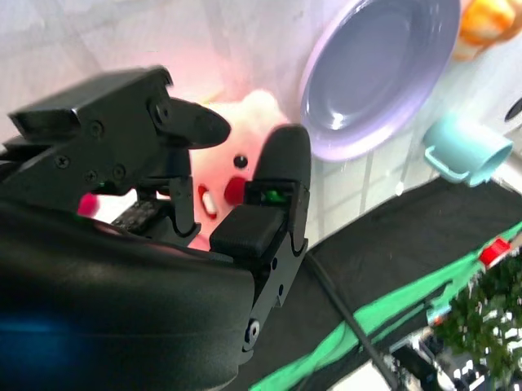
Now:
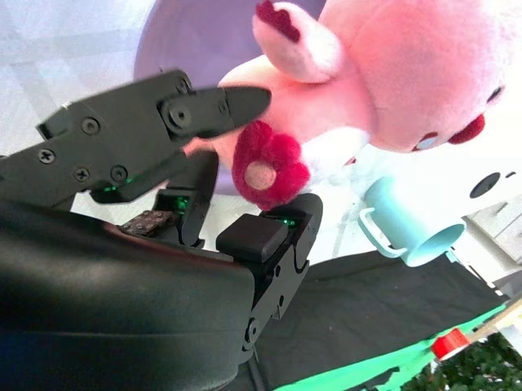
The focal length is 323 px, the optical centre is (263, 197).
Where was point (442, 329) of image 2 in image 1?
[487, 240]
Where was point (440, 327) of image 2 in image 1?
[485, 238]
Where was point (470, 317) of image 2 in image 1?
[510, 225]
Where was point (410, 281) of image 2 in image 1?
[452, 205]
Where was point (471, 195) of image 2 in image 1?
[507, 118]
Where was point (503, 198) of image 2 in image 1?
out of view
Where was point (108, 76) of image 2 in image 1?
[269, 90]
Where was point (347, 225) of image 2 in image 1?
[409, 164]
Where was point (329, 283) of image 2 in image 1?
[381, 219]
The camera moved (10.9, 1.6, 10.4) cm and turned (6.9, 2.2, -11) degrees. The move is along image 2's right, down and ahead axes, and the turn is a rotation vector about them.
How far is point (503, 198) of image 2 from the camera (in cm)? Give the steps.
Match in image 1: out of view, so can't triangulate
Depth ≈ 60.2 cm
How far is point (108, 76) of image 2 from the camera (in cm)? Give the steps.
Match in image 1: (269, 90)
Lens distortion: small
Without the rotation = (269, 90) rotated by (-6.9, -2.2, 11) degrees = (273, 133)
Parallax in x = 273 − 108 = 165 px
Pixels from centre = 273 − 263 = 10 px
Depth = (focal length × move right − pixels from centre × move ahead) ÷ parallax = (323 × 10.9 − 10 × 10.4) ÷ 165 = (3520.7 − 104) ÷ 165 = 3416.7 ÷ 165 = 20.7 cm
